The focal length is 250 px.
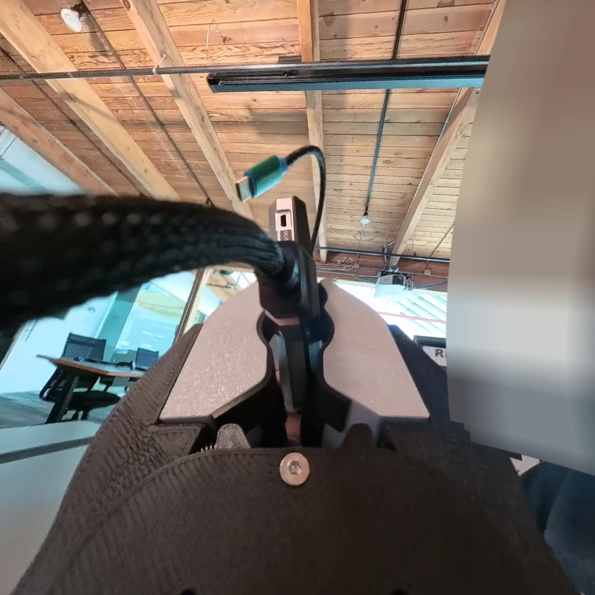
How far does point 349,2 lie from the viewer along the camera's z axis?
5.654 feet

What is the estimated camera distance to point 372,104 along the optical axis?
7.524 ft

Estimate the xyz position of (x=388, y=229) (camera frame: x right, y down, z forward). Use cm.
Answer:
(141.7, -106.9, 390.4)

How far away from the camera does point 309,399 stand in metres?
0.113

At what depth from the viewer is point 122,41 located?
87.10 inches

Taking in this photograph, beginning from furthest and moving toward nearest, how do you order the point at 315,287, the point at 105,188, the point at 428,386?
the point at 105,188
the point at 315,287
the point at 428,386

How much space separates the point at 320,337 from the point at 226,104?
3243 millimetres

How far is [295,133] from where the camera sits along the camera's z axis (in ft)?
8.878

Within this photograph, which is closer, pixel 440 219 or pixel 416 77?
pixel 416 77

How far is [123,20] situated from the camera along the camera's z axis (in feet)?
6.780

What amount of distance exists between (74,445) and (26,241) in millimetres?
797

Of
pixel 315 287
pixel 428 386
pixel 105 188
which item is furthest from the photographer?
pixel 105 188

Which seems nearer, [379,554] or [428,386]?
[379,554]

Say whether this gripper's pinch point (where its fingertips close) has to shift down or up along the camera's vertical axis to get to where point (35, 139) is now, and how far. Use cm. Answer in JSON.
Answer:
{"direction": "up", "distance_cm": 204.4}

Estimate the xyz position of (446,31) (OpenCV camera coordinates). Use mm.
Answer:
(1051, -1884, 1766)

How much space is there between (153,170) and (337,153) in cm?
263.1

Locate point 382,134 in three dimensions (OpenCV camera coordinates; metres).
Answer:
(0.863, -1.651, 2.531)

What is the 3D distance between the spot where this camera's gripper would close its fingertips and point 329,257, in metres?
4.839

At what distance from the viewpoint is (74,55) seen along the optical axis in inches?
94.48

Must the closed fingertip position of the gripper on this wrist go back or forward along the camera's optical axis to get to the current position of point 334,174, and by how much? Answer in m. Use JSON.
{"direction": "forward", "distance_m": 2.963}

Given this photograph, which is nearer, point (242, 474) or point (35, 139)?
point (242, 474)

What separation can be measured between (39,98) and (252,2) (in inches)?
113.73

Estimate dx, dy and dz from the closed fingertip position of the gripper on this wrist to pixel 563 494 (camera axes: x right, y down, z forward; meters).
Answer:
(0.204, 0.160, 0.047)

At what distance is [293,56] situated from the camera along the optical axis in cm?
193.7

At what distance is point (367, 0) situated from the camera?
1.699 meters

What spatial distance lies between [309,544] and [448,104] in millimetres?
3042

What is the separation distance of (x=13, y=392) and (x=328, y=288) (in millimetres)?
5788
